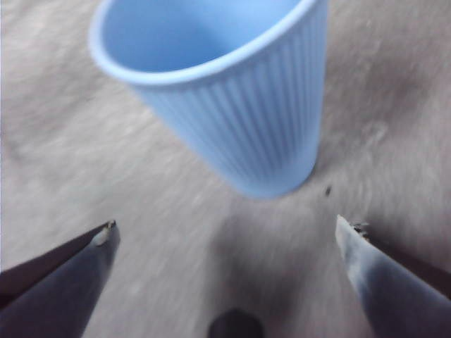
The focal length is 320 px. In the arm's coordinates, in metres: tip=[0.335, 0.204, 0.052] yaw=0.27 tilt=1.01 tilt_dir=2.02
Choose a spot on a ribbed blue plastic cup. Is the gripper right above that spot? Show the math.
Ribbed blue plastic cup: at (229, 70)
Where the gripper would land: (250, 259)
Offset right in the picture ≈ 0.018 m, ignoring height (the point only appears left of the landing spot because of the viewpoint)
Offset up in the picture ≈ 0.014 m
Picture right, in the arm's axes = (cos(yaw), sin(yaw)) = (cos(0.27), sin(0.27)) = (0.964, 0.267)
Picture up, in the arm's axes = (-sin(yaw), cos(yaw)) = (-0.267, 0.964)
Move = offset right · picture right + offset up · picture up = 0.018 · (0.964, 0.267) + 0.014 · (-0.267, 0.964) = (0.014, 0.018) m
Goal = tip + move = (0.335, 0.204) + (0.014, 0.018) = (0.349, 0.222) m
Distance to move = √(0.014² + 0.018²) = 0.023 m
Lined up (within 0.02 m)? 0.023 ≥ 0.02, so no
